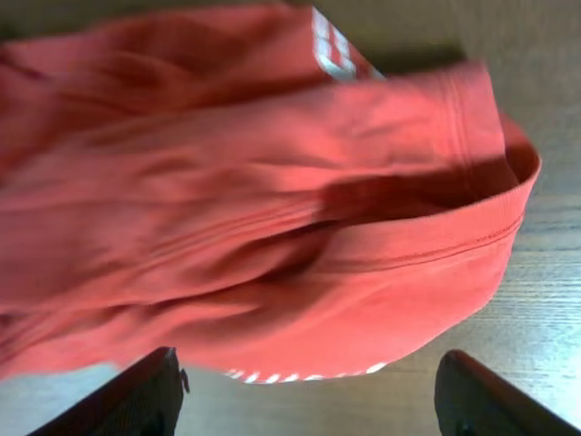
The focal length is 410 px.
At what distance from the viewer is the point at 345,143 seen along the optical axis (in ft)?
0.553

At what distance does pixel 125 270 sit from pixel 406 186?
121 mm

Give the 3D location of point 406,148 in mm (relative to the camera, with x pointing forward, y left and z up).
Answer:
(171, -49, 29)

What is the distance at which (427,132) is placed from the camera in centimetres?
17.0

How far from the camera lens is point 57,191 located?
0.173 meters

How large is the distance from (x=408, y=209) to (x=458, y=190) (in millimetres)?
24

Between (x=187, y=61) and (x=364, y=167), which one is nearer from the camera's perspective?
(x=364, y=167)

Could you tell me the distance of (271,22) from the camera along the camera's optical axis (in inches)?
7.83

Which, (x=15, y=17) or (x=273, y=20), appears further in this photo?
(x=15, y=17)

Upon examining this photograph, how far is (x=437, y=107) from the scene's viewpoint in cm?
16.8

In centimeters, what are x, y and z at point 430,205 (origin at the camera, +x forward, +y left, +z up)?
(17.7, -6.1, 0.6)

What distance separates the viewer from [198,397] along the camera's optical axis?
28.3cm

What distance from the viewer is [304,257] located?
0.169m

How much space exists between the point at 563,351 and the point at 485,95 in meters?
0.139

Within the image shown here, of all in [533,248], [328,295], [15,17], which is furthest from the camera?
[15,17]

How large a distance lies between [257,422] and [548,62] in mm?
265

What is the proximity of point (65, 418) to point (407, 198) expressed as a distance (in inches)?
5.77

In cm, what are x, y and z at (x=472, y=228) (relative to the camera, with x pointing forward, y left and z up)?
(16.1, -7.3, -0.4)

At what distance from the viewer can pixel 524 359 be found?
212 mm

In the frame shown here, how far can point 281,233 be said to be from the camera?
0.558ft

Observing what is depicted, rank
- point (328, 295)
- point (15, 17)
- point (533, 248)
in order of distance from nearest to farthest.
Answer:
point (328, 295) < point (533, 248) < point (15, 17)

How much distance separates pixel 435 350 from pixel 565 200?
0.103 meters

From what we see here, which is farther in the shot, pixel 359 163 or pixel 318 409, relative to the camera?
pixel 318 409
